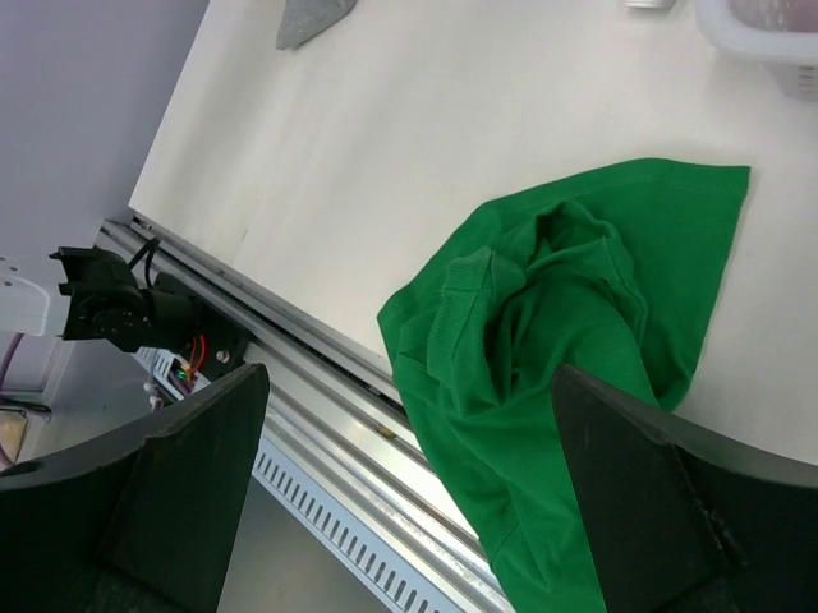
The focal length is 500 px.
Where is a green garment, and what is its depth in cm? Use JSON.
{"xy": [589, 271], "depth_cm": 30.1}
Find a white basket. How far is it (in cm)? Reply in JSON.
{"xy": [787, 58], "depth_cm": 21.9}
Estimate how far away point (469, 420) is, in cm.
32.1
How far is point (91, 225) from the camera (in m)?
0.74
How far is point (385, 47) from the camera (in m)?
0.50
